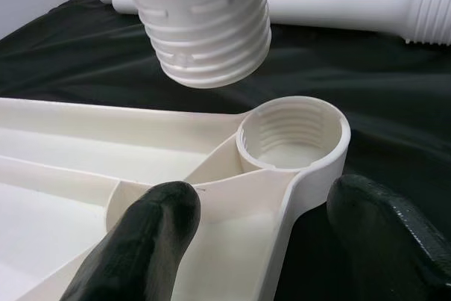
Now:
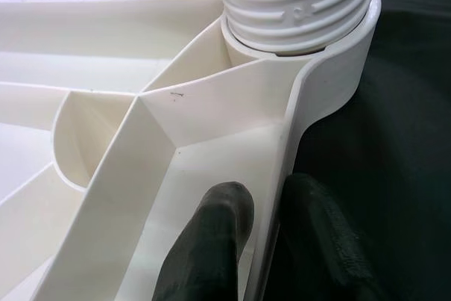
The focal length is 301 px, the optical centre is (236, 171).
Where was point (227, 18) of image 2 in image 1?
[241, 133]
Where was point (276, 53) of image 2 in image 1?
[275, 165]
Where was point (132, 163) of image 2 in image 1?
hidden
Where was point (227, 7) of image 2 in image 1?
[242, 128]
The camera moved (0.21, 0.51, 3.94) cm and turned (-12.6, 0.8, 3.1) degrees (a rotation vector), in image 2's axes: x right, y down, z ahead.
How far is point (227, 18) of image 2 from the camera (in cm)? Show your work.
In image 1: (241, 133)
Lens distortion: small
Without the rotation = (241, 133) rotated by (12.6, -0.8, -3.1) degrees = (233, 63)
Shift in y = 63 - 18 = 45 px
Pixels from centre = 63 - 171 = -108 px
Depth = (focal length * move down - pixels from centre * move ahead) / shift = (301 * 0.51 - (-108) * 3.94) / 45 = (153.51 - (-425.52)) / 45 = 579.03 / 45 = 12.9 cm
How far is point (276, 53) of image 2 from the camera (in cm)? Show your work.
In image 1: (275, 165)
Lens distortion: small
Without the rotation = (275, 165) rotated by (12.6, -0.8, -3.1) degrees = (270, 95)
Shift in y = 95 - 53 = 42 px
Pixels from centre = 95 - 171 = -76 px
Depth = (focal length * move down - pixels from centre * move ahead) / shift = (301 * 0.51 - (-76) * 3.94) / 42 = (153.51 - (-299.44)) / 42 = 452.95 / 42 = 10.8 cm
